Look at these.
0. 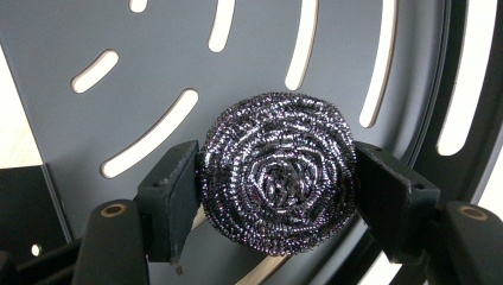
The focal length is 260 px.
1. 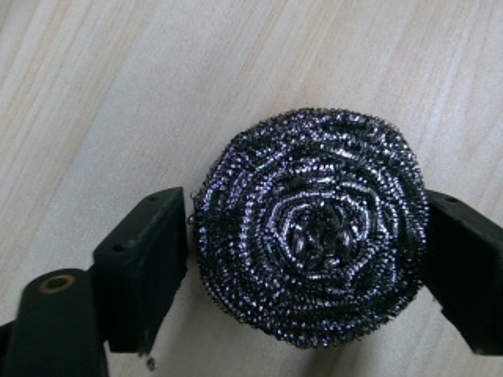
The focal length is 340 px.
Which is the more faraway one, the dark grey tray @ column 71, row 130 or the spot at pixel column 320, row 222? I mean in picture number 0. the dark grey tray @ column 71, row 130
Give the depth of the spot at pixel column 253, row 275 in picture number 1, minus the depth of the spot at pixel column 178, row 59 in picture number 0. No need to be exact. -5 cm
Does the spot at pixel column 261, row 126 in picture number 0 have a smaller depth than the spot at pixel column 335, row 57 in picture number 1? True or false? true
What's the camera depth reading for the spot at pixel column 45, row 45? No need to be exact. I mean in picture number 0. 12 cm
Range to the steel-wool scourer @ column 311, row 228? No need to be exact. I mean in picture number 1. 7 cm
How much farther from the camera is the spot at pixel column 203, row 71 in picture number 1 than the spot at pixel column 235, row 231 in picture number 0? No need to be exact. 4 cm
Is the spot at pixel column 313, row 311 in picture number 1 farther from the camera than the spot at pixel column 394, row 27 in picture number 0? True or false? false
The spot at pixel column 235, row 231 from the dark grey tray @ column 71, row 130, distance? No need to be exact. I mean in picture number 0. 10 cm
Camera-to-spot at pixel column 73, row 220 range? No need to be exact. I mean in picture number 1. 11 cm
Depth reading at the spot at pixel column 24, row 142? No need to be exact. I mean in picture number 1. 11 cm
